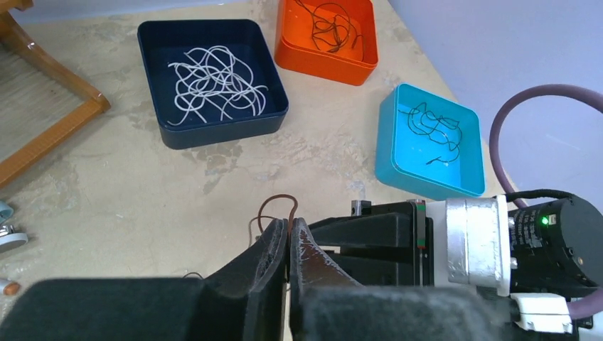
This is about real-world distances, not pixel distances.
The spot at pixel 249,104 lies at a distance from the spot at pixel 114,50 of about 0.220 meters.
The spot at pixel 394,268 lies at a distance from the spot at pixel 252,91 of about 0.398 meters.
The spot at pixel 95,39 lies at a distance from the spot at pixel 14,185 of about 0.243 meters.
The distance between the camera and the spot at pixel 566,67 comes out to 0.524 meters.
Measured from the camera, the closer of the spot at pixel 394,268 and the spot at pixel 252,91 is the spot at pixel 394,268.
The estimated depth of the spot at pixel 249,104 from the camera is 0.492 meters.
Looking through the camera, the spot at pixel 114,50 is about 0.465 meters away.
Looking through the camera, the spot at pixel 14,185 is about 0.361 meters away.
